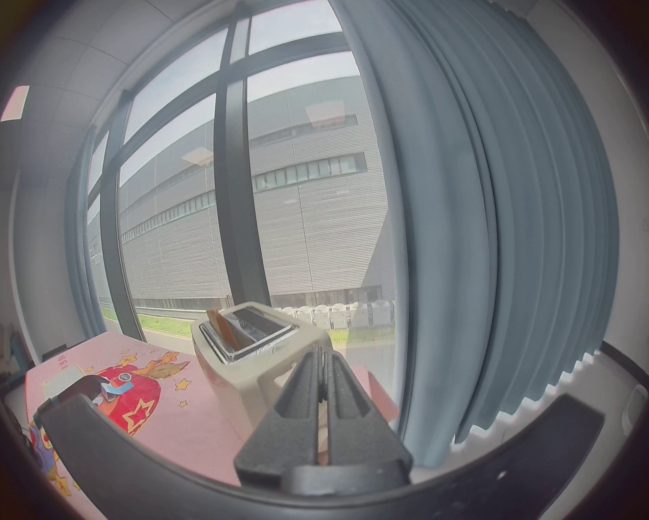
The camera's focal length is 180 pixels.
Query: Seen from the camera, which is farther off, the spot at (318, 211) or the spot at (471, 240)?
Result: Probably the spot at (318, 211).
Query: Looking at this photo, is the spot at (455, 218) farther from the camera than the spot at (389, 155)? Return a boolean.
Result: False
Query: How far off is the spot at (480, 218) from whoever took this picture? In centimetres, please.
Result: 29.7cm.
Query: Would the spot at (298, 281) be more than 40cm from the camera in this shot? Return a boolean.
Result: True
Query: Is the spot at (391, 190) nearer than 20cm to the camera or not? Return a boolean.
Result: False
